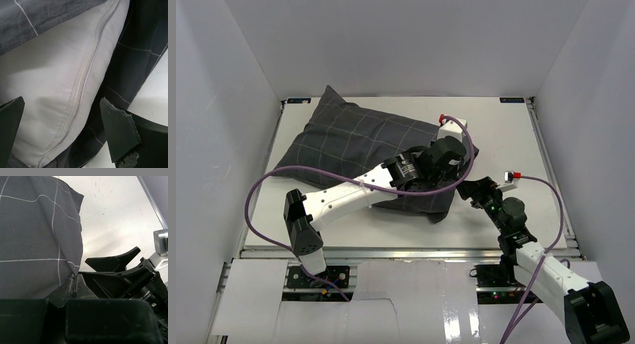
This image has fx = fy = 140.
sideways offset the white pillow @ (x=53, y=80) vs gripper
No need to be exact.
Answer:
Left: 1 cm.
camera to the white pillow @ (x=53, y=80) distance pls
(1) 16 cm
(2) 26 cm
(3) 43 cm
(4) 69 cm
Answer:
1
